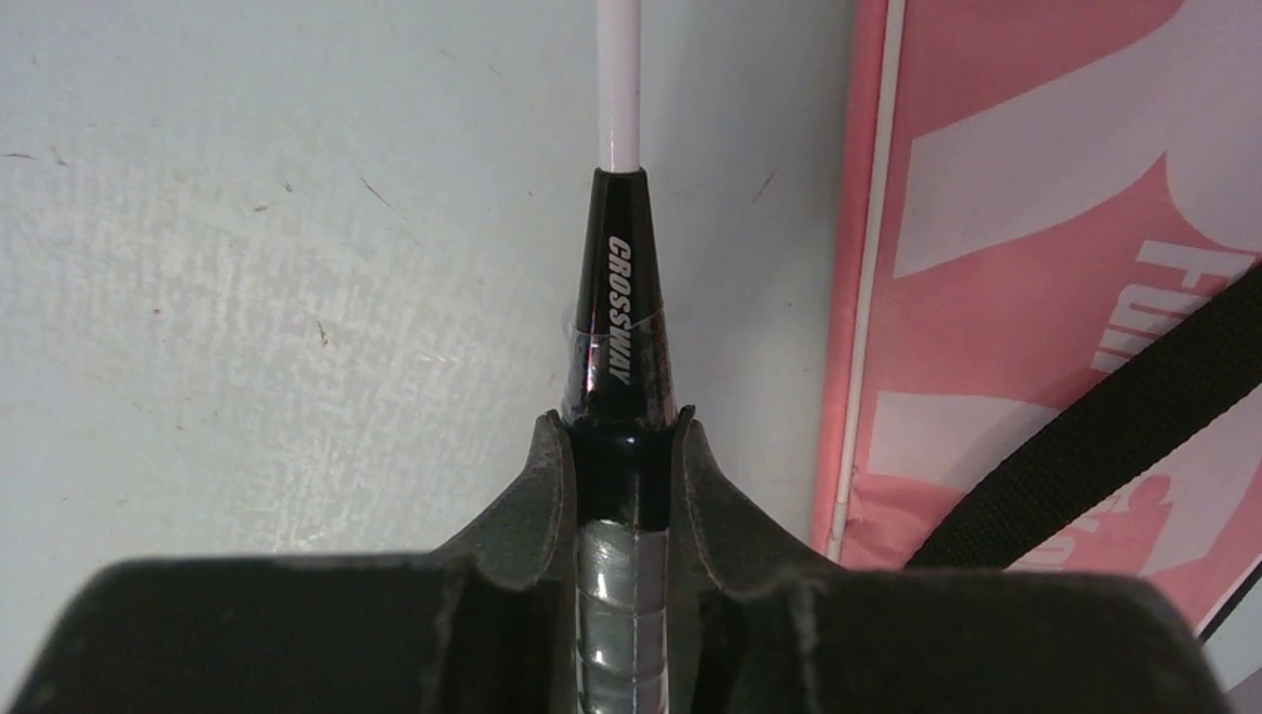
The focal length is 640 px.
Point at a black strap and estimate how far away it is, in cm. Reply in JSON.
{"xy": [1167, 393], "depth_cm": 13.4}
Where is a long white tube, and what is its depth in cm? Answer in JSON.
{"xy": [615, 51], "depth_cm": 12.5}
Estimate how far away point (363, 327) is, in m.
0.163
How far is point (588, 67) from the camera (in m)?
0.136
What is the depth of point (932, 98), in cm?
12.5
